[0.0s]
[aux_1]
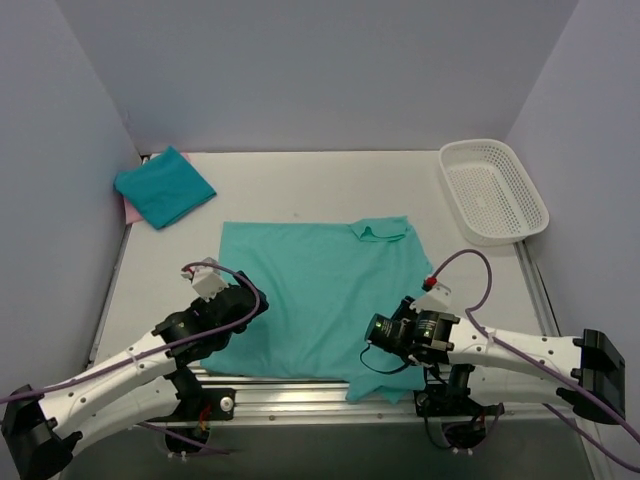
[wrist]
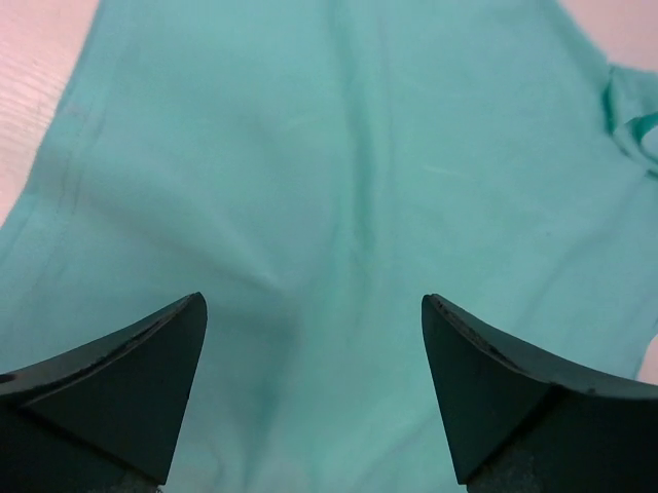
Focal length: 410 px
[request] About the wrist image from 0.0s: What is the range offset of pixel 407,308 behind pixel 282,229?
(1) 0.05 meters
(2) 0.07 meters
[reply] 1
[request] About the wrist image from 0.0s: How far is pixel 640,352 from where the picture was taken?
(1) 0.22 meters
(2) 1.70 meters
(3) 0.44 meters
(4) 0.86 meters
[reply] 3
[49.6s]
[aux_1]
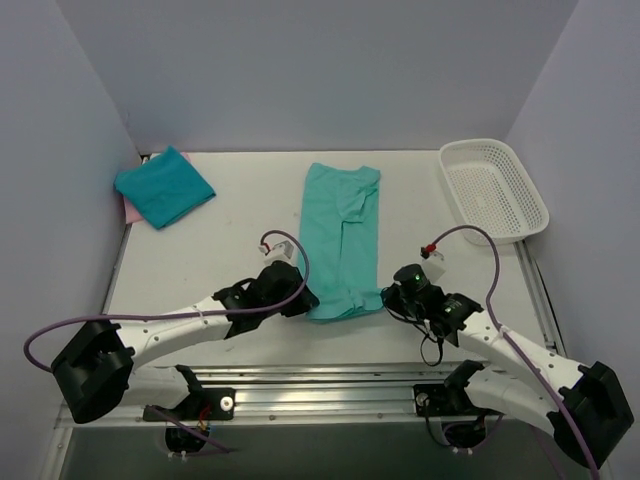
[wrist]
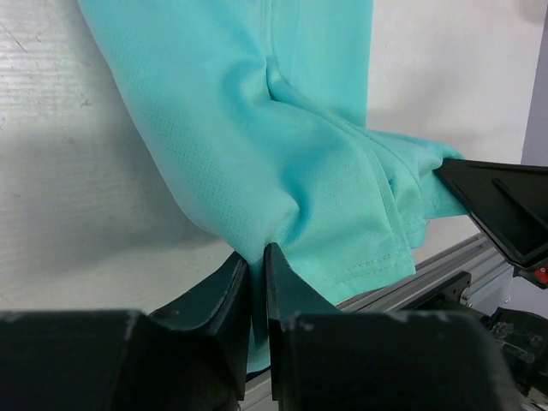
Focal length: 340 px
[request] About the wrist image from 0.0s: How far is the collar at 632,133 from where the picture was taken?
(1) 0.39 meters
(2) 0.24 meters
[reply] 1
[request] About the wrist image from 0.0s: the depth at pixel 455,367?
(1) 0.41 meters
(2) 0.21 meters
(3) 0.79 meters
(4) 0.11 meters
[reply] 4
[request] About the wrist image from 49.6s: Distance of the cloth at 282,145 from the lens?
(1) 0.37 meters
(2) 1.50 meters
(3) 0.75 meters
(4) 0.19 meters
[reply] 4
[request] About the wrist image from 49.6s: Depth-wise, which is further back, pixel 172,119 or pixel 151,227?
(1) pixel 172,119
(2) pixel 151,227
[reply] 2
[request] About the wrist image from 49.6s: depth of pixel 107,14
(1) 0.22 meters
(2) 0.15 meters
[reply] 2
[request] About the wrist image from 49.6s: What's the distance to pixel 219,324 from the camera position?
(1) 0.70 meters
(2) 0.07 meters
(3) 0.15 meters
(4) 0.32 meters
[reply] 2
